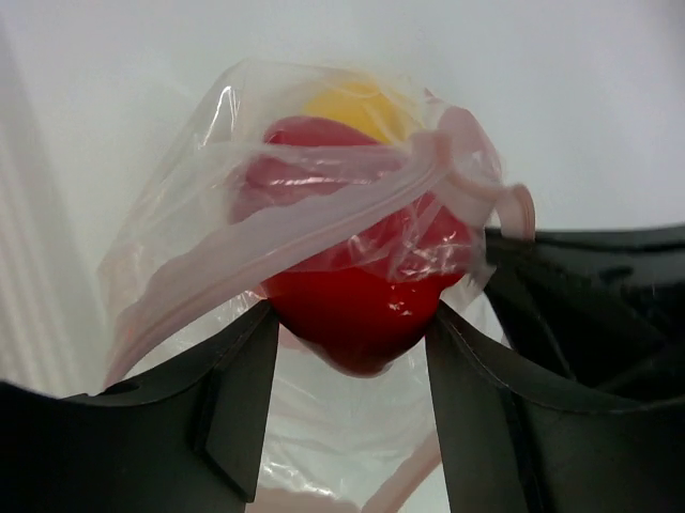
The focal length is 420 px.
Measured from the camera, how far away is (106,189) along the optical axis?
267 mm

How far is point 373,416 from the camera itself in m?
0.298

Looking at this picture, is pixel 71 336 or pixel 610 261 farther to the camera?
pixel 71 336

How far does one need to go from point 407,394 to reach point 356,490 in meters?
0.074

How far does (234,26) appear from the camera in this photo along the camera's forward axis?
0.974 feet

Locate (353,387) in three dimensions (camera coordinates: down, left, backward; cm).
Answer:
(9.3, -0.4, -29.7)

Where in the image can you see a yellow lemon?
(359, 107)

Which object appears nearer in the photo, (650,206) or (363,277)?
(363,277)

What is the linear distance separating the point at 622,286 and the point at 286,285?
3.81 inches

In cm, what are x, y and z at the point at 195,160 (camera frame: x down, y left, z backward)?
(-6.5, 10.2, -27.9)

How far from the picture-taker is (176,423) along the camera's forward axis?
0.064 metres

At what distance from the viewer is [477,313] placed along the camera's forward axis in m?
0.323

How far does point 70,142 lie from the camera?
0.264 meters

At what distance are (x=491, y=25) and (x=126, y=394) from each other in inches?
15.41

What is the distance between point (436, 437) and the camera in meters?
0.308

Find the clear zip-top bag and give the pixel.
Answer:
(172, 258)

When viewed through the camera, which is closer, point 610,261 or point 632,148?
point 610,261

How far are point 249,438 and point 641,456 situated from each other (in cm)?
9.1

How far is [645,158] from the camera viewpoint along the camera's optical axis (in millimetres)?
379

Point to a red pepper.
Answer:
(343, 290)
